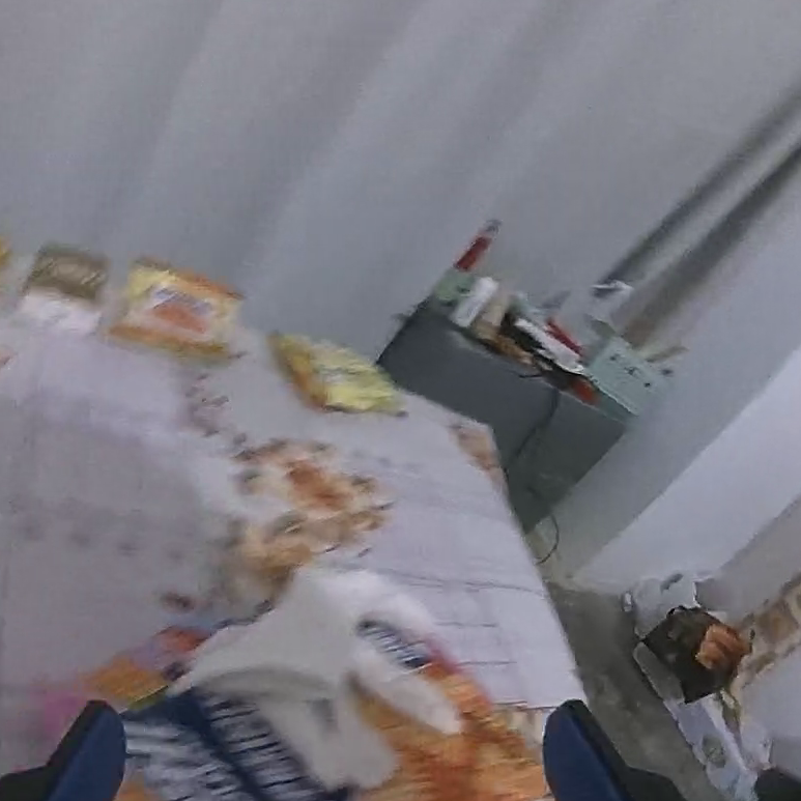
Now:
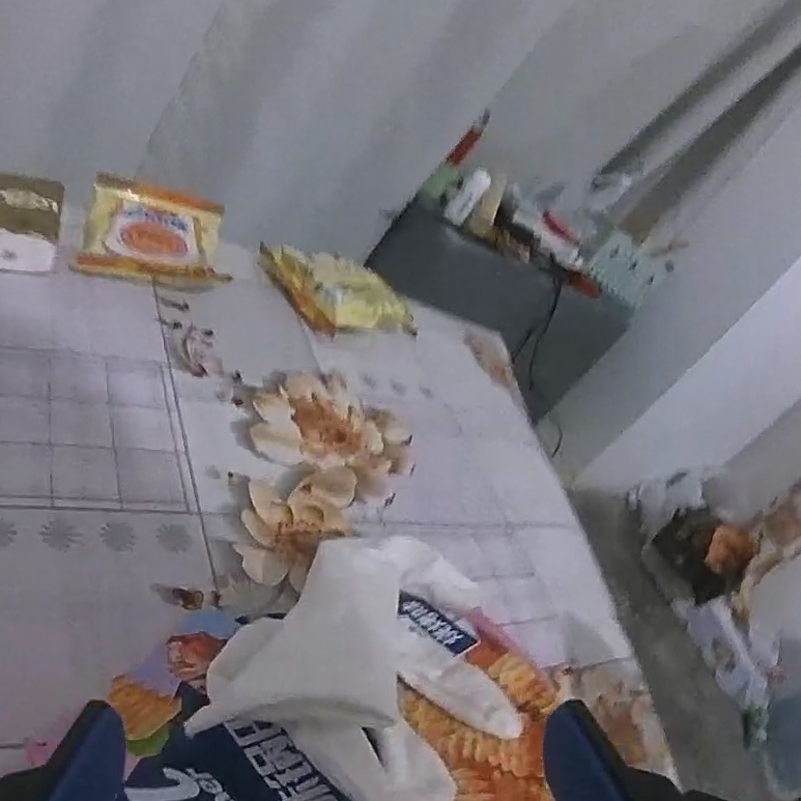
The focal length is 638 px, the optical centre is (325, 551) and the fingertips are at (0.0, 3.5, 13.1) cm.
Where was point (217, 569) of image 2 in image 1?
[210, 584]
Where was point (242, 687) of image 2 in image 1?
[219, 662]
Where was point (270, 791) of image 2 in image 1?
[238, 750]
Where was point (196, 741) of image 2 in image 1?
[176, 700]
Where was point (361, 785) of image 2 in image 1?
[311, 752]
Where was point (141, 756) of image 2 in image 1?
[132, 711]
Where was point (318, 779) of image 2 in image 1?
[279, 747]
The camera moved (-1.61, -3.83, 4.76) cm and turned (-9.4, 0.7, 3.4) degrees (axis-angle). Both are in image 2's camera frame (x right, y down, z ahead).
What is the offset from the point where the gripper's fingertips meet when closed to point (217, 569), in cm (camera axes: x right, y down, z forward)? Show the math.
In image 1: (210, 584)
Lens distortion: small
Corrected for the turn = (210, 584) rotated by (9.4, -0.7, -3.4) degrees = (200, 486)
Disparity in y = 486 - 569 = -83 px
Pixels from centre = 486 - 551 = -65 px
Depth = (focal length · move down - pixels from centre · move ahead) / disparity = (638 · (-3.83) - (-65) · 4.76) / (-83) = (-2443.54 - (-309.4)) / (-83) = -2134.14 / (-83) = 25.7 cm
Right of the camera = (x - centre x) · depth / focal length = (217 - 325) · 25.7 / 638 = -4.4 cm
Down from the camera = (y - centre y) · depth / focal length = (569 - 551) · 25.7 / 638 = 0.7 cm
From the fingertips = (right, down, depth) - fingertips = (-4.4, 0.7, 25.7) - (0.0, 3.5, 13.1) = (-4.4, -2.8, 12.6) cm
If I closed now, would that point be between the fingertips? no
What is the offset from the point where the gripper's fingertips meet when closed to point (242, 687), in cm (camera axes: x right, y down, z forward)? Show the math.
In image 1: (219, 662)
Lens distortion: small
Corrected for the turn = (219, 662) rotated by (9.4, -0.7, -3.4) degrees = (216, 563)
Disparity in y = 563 - 687 = -124 px
Pixels from centre = 563 - 551 = 12 px
Depth = (focal length · move down - pixels from centre · move ahead) / disparity = (638 · (-3.83) - 12 · 4.76) / (-124) = (-2443.54 - 57.12) / (-124) = -2500.66 / (-124) = 20.2 cm
Right of the camera = (x - centre x) · depth / focal length = (242 - 325) · 20.2 / 638 = -2.6 cm
Down from the camera = (y - centre y) · depth / focal length = (687 - 551) · 20.2 / 638 = 4.3 cm
From the fingertips = (right, down, depth) - fingertips = (-2.6, 4.3, 20.2) - (0.0, 3.5, 13.1) = (-2.6, 0.8, 7.1) cm
If I closed now, would that point be between the fingertips? no
